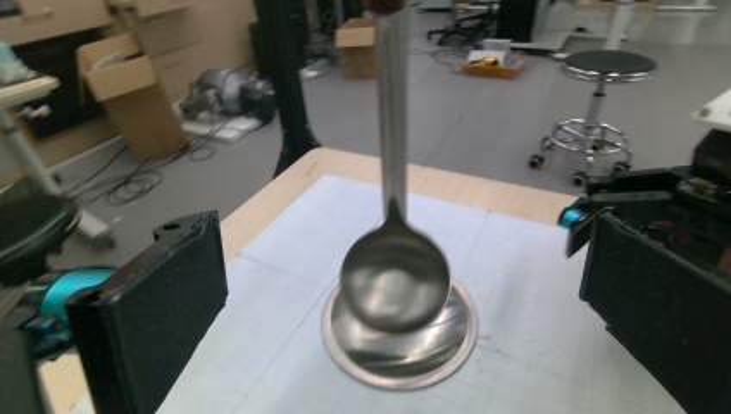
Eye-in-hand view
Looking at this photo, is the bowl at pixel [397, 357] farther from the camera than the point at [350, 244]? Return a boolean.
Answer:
False
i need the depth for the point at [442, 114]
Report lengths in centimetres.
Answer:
222.4 centimetres.
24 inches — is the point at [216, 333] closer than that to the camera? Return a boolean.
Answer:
True
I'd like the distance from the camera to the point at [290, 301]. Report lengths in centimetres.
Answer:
39.1 centimetres.
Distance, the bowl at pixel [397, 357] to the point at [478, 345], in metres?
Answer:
0.074 metres.
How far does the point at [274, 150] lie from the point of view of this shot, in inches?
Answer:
80.8 inches.
